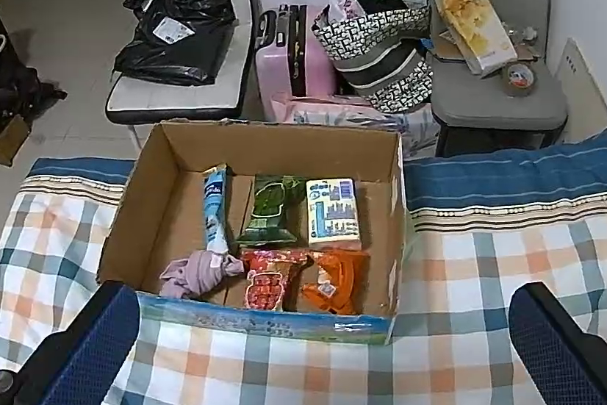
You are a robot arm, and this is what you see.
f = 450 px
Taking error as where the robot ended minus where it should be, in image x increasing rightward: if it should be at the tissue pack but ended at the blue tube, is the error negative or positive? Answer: negative
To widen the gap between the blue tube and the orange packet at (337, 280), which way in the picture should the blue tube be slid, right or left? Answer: left
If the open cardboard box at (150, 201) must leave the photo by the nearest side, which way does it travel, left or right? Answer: left
